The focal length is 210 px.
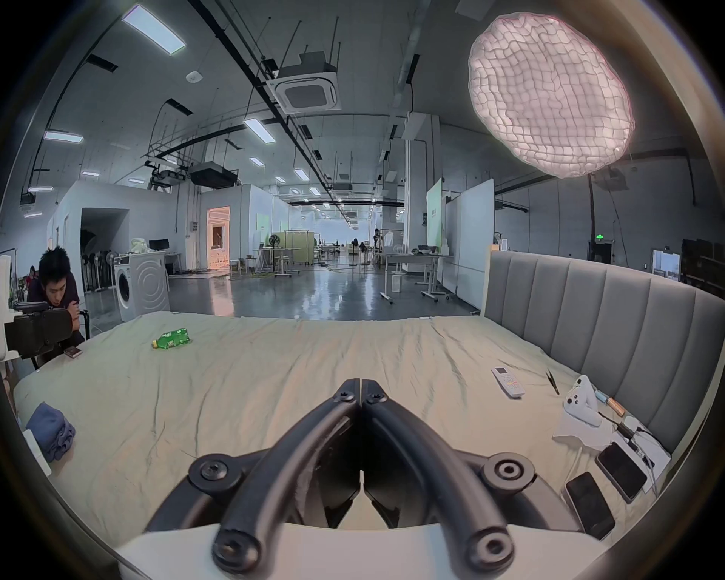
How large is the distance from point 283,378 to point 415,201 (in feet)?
19.421

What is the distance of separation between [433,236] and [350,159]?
200.40 inches

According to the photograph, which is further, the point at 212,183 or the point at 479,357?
the point at 212,183

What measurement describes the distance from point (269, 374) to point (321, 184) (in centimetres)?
773.2

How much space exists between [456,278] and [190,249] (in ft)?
25.607

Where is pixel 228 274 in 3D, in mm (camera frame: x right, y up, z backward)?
(-3915, 458, -5480)

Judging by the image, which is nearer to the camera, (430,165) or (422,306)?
(422,306)

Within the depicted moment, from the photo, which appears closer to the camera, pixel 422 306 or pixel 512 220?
pixel 422 306

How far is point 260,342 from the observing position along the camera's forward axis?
0.718m

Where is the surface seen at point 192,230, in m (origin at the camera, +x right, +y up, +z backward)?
(-5.802, 2.030, -5.645)

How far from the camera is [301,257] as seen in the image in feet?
21.926

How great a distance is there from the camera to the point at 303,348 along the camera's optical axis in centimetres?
69.6

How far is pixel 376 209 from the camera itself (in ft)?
22.665

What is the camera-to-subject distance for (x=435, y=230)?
3863 mm

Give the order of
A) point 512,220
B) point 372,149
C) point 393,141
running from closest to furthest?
point 393,141 < point 372,149 < point 512,220

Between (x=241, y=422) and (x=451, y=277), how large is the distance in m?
3.870

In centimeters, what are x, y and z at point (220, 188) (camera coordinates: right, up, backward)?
(-492.9, 350.9, -582.9)

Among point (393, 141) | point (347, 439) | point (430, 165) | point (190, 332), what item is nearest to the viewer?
point (347, 439)

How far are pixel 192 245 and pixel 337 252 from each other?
5.113 meters

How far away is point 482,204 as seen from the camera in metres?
2.452

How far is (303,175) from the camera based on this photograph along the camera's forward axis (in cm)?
667.6

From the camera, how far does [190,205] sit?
5367mm

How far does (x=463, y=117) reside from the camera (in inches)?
173.79
